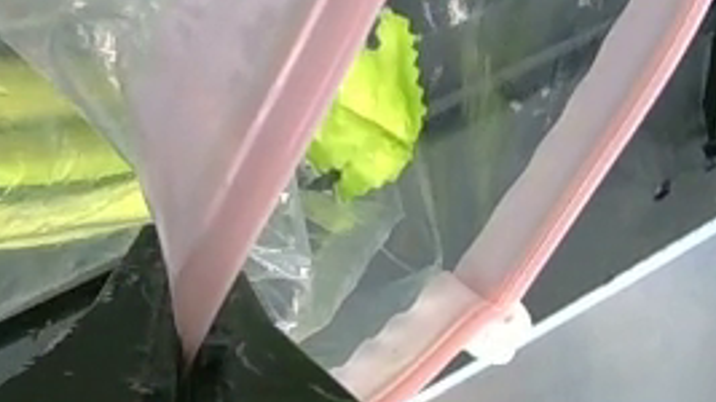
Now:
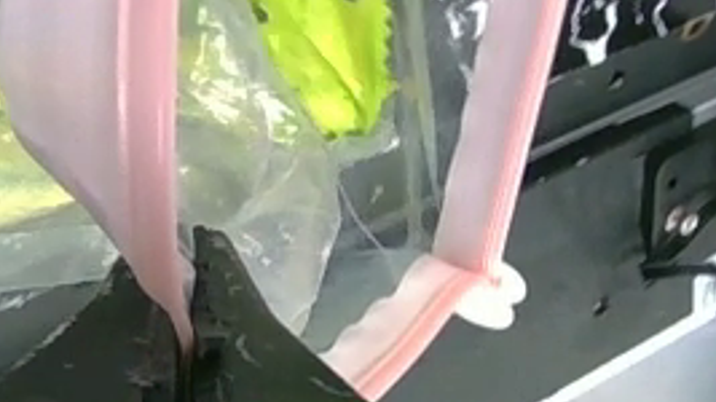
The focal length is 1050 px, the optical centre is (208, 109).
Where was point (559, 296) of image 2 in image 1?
[621, 183]
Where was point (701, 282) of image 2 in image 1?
out of view
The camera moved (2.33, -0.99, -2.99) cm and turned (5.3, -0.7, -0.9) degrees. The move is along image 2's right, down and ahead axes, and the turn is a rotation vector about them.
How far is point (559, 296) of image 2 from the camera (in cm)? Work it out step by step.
In image 1: (621, 183)
Lens distortion: small
Corrected for the turn = (621, 183) rotated by (-5.3, 0.7, 0.9) degrees = (639, 289)
Parallax in x = 639 - 559 = 80 px
Pixels from centre = 639 - 208 = 431 px
Depth = (focal length * move right - pixels from centre * move ahead) / parallax = (1050 * 2.33 - 431 * (-2.99)) / 80 = (2446.5 - (-1288.69)) / 80 = 3735.19 / 80 = 46.7 cm
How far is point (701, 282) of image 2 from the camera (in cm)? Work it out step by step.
In image 1: out of view, so can't triangulate
Depth by eye: about 51.8 cm
